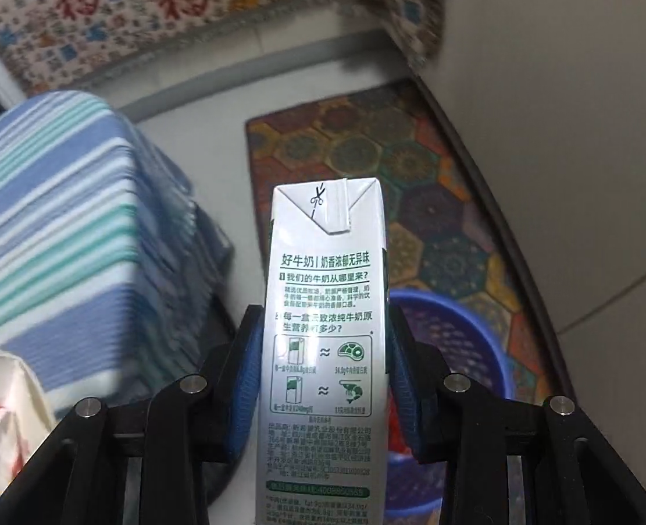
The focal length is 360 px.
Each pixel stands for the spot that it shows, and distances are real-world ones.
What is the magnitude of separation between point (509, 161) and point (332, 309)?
20.74 inches

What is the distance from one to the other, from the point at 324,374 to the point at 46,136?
0.389 meters

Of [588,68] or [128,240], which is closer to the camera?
[128,240]

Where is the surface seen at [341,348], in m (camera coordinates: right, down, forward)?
(0.005, 0.025, 0.102)

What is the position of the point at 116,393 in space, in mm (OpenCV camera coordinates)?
(-120, 80, 178)

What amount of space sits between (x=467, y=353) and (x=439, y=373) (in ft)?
1.246

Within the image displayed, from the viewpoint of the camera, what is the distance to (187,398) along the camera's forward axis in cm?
7.1

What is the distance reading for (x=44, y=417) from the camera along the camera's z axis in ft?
0.520

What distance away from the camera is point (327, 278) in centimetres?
11.0

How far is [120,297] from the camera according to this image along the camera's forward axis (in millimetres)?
198

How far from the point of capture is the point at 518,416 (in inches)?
2.63

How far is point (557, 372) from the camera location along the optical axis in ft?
1.728

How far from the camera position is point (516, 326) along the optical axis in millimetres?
583

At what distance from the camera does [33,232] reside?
225 mm

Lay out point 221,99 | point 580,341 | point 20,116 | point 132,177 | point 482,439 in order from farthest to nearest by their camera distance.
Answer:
1. point 221,99
2. point 580,341
3. point 20,116
4. point 132,177
5. point 482,439

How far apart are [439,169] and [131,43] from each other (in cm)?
81.8

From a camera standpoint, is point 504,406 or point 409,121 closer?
point 504,406

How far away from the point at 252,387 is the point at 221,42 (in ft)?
3.133

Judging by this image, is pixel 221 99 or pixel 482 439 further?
pixel 221 99

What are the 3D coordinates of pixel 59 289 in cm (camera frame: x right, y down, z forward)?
(-17.8, 2.3, 19.7)

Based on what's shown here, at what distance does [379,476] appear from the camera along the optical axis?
0.293 feet

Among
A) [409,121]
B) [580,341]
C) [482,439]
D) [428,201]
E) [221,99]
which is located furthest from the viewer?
[221,99]

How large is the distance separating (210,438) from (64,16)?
984 millimetres
